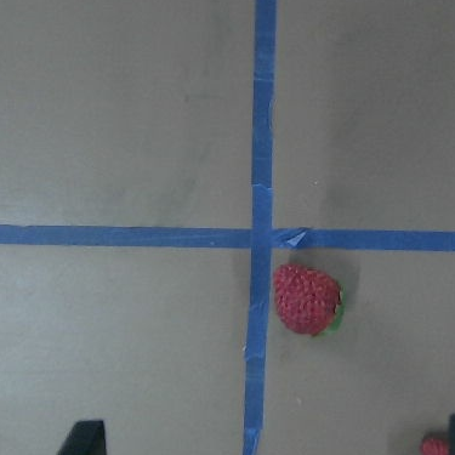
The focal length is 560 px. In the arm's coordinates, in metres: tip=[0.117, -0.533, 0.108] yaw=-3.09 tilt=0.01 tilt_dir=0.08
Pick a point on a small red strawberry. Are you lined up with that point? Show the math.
Small red strawberry: pixel (308, 297)
Where the gripper would land: (259, 314)
Error right in the picture ≈ 0.021 m
Error up in the picture ≈ 0.015 m
Picture right, in the arm's axes = (cos(yaw), sin(yaw)) = (cos(-3.09), sin(-3.09)) = (-0.999, -0.052)
Picture up, in the arm's axes = (-sin(yaw), cos(yaw)) = (0.052, -0.999)
Move = error right · picture right + error up · picture up = 0.021 · (-0.999, -0.052) + 0.015 · (0.052, -0.999) = (-0.020, -0.016) m
Target = tip + move = (0.117, -0.533) + (-0.020, -0.016) = (0.097, -0.549) m
Distance to move = √((-0.020)² + (-0.016)²) = 0.026 m
Lined up (within 0.02 m)? 0.026 ≥ 0.02, so no
